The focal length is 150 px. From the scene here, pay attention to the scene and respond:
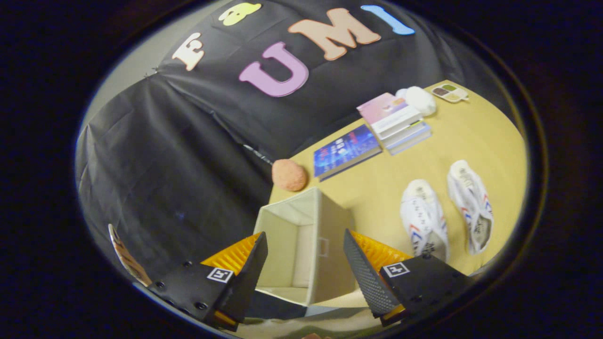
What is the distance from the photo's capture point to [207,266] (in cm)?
6.5

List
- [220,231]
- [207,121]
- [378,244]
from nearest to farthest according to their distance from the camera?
[378,244], [220,231], [207,121]

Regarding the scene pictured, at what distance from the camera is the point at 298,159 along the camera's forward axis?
81.5 centimetres

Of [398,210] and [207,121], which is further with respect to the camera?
[207,121]

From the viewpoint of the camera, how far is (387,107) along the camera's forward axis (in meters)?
0.443

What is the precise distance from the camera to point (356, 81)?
58.4 centimetres

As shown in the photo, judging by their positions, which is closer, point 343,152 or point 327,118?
point 343,152

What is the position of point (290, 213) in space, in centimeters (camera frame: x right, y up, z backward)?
(-3.9, -11.5, -40.1)

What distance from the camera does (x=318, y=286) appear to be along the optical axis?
0.579 feet

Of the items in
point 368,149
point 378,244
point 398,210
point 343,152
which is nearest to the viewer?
point 378,244

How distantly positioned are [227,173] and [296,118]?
51.9 centimetres

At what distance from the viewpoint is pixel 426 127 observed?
345 millimetres

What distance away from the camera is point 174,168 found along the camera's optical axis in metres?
0.570

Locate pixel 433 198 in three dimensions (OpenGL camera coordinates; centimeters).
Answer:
(24.5, -5.2, -21.7)

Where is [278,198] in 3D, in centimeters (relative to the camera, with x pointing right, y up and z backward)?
(-12.0, -12.0, -69.0)

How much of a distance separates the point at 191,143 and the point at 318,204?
31.43 inches

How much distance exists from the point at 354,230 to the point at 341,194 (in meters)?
0.149

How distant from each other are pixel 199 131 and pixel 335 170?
2.585 feet

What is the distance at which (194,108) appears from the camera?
685 millimetres

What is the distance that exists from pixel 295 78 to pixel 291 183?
1.885ft

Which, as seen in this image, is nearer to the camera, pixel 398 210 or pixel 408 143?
pixel 398 210

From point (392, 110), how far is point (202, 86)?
0.990 meters

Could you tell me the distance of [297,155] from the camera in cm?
85.4
